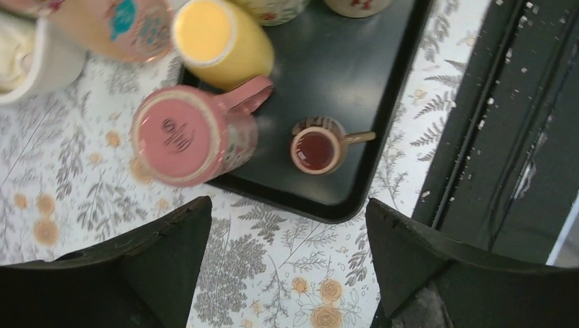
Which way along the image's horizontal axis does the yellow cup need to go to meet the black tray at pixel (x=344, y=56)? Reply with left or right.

Right

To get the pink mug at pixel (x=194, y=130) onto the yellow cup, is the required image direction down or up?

Up

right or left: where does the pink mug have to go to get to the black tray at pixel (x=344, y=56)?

Right

